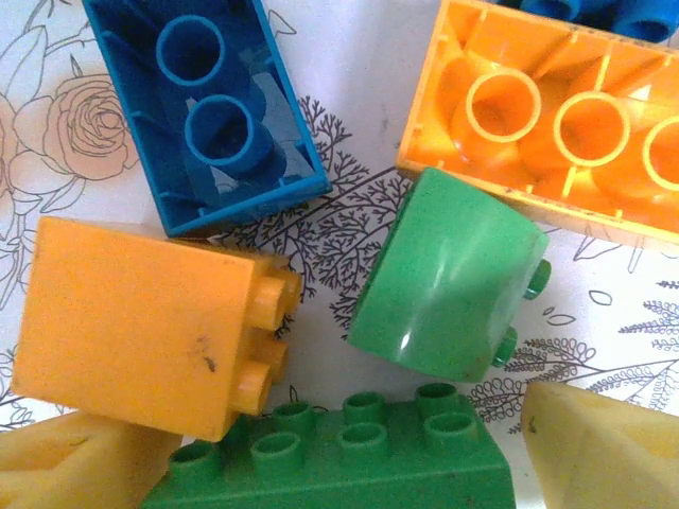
[request] Give me the range from the camera to the green studded brick @ (350, 461). Roughly is fine. Tell me briefly.
[reply] About 3 inches from the camera.
[request] Give me the range from the camera to the rounded green brick @ (467, 255). Roughly is fine. Tell me briefly.
[reply] About 3 inches from the camera.
[request] Give me the range from the camera to the upturned orange-yellow brick @ (552, 127). Roughly is fine. Tell me briefly.
[reply] About 3 inches from the camera.
[request] Give me the range from the camera to the upturned blue brick @ (212, 117). Roughly is fine. Tell me briefly.
[reply] About 3 inches from the camera.
[request] Give me the range from the camera to the orange brick @ (138, 329). Roughly is fine. Tell me briefly.
[reply] About 3 inches from the camera.
[request] Give me the range from the camera to point (127, 17). Roughly is fine. Tell me briefly.
[reply] About 3 inches from the camera.
[request] At what distance from the camera does point (92, 380) appear? Roughly is fine. Tell me briefly.
[reply] The depth is 3 inches.
